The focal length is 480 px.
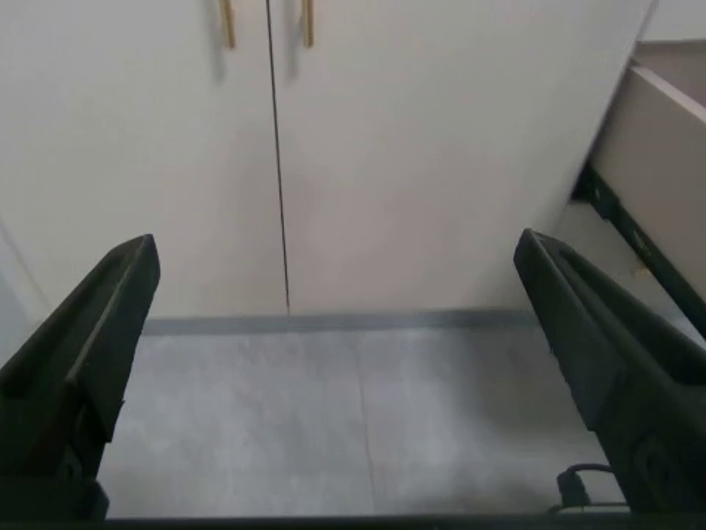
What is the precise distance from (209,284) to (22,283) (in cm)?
29.0

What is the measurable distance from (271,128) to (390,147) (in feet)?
0.510

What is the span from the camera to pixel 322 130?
0.600 meters

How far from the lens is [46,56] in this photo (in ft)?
1.600

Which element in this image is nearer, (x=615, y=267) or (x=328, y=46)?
(x=328, y=46)

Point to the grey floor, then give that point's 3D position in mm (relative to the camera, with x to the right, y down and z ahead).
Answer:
[277,427], at (-131, 278, 808)

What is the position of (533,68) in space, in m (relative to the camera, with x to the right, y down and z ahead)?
(0.208, -0.229, 0.583)

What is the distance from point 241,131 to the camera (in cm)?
58.5

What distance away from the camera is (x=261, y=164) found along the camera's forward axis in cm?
62.0

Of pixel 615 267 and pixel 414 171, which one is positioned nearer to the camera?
pixel 414 171

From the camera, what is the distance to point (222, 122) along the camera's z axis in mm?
573

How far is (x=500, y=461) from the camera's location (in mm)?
798

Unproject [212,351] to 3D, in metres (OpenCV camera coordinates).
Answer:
(-0.272, 0.166, 0.901)

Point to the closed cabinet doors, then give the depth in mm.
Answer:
(277,147), 610 mm

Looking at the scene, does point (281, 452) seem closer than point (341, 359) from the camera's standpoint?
Yes

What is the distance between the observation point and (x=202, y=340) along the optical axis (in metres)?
0.913

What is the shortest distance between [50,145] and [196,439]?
0.504m

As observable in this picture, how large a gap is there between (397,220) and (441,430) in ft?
1.232

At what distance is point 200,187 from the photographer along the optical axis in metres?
0.631
